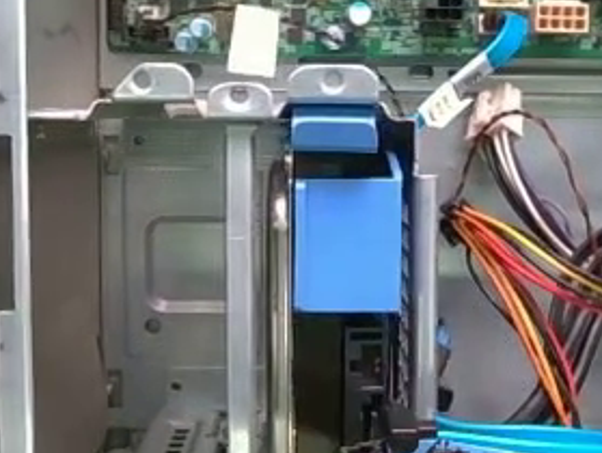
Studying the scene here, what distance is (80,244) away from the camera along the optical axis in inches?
11.56

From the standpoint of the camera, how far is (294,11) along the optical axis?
0.979 ft

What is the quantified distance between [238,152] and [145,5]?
150mm

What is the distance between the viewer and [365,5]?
11.57 inches

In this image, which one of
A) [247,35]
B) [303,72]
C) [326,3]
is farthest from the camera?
[326,3]

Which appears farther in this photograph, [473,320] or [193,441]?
[473,320]

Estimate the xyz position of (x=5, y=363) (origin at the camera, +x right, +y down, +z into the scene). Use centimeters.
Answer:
(-5.4, 2.5, 16.1)

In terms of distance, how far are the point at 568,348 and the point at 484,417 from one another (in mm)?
75

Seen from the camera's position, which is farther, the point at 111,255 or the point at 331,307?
the point at 111,255

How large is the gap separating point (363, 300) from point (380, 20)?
158 millimetres

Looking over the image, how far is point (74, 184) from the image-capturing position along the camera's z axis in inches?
11.15

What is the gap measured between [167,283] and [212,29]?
9.7cm

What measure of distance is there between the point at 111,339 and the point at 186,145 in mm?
78

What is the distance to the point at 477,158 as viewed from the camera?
1.023 feet

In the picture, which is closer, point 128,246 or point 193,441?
point 193,441

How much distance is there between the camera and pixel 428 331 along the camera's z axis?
0.182m

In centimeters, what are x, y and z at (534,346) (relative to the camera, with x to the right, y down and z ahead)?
(7.1, 3.6, 25.7)

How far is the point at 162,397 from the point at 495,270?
14.2 centimetres

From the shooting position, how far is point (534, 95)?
31.1 centimetres

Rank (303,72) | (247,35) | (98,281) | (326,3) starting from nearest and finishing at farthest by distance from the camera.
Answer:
1. (303,72)
2. (247,35)
3. (326,3)
4. (98,281)

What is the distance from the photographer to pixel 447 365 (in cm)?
32.8

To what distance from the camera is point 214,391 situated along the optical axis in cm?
33.2

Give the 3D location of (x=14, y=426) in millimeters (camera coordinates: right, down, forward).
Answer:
(-53, 37, 163)
